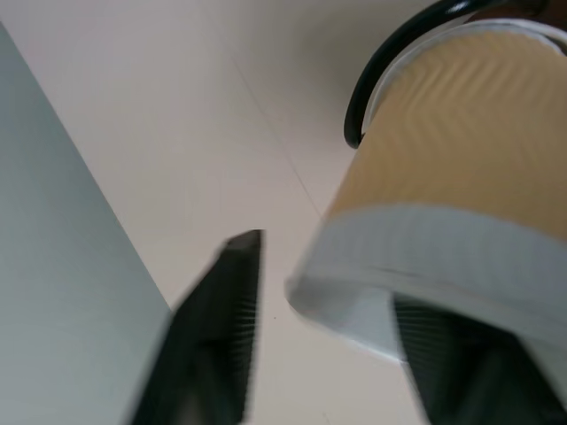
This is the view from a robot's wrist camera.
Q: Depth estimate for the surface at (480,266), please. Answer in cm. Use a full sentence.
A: From the viewpoint of this photo, the surface at (480,266) is 6.8 centimetres away.
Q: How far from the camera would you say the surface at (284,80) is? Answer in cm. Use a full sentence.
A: The z-distance from the camera to the surface at (284,80) is 27.8 centimetres.
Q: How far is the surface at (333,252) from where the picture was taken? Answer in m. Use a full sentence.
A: Along the camera's viewing axis, the surface at (333,252) is 0.090 metres out.
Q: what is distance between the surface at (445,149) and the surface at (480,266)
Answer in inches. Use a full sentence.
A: The surface at (445,149) and the surface at (480,266) are 1.4 inches apart.
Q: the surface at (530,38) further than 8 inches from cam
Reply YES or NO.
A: NO
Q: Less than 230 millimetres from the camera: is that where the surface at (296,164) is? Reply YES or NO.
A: NO
